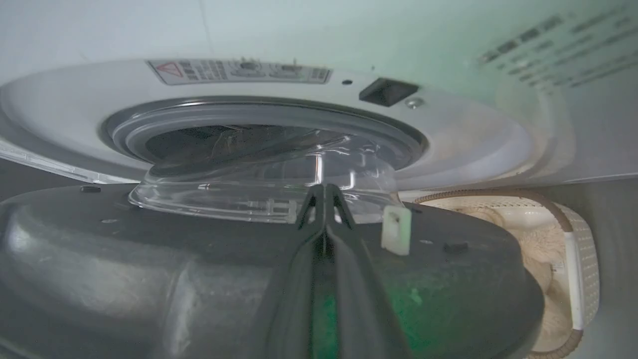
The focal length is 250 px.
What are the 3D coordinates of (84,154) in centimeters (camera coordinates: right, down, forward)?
(-24.8, -2.3, 25.2)

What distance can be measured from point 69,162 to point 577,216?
2.054 feet

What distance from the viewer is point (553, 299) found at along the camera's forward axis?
364 millimetres

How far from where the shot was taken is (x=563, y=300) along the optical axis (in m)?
0.36

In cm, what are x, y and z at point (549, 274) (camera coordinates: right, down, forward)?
(37.1, 15.8, 37.7)

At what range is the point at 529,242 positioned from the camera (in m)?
0.41

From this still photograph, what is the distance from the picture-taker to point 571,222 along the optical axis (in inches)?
11.82

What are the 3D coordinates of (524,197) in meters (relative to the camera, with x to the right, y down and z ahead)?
(0.290, 0.029, 0.338)

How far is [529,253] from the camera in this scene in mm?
392

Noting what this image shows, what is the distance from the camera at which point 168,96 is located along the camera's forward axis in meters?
0.12

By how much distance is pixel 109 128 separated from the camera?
0.573 feet

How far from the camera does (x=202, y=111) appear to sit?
135 millimetres

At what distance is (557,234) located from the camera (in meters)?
0.37
